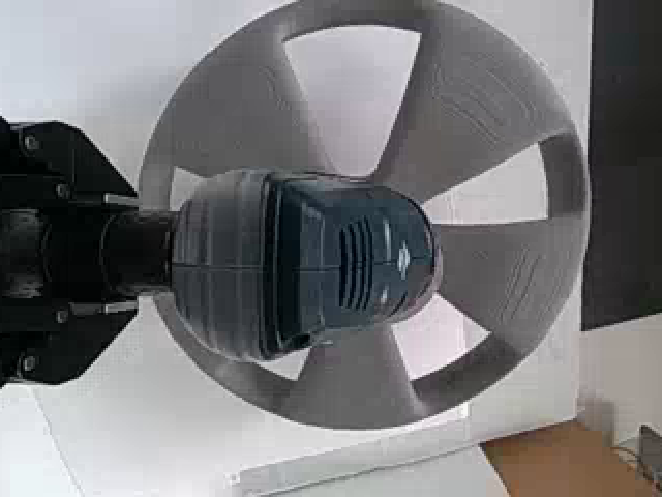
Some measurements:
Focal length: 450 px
Can you tell how far pixel x=69, y=77 is from the camera?
Roughly 318 mm from the viewpoint.

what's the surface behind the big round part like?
plain and white

Which is the more distant of pixel x=634, y=257 and the wheel seen at x=487, y=94?
The more distant is pixel x=634, y=257.

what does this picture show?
a dark, rounded plastic tool body is in front of a big grey spoked wheel-like part, with black gripper hardware at the left edge.

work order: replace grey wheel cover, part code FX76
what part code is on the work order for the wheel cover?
the part code is FX76.

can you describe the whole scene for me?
a large grey round part with wide spokes and open gaps sits against a white background, and a dark rounded tool housing with vent slots covers its middle. black mechanical hardware comes in from the left. there's a brown patch at the bottom right and a dark area along the right side.

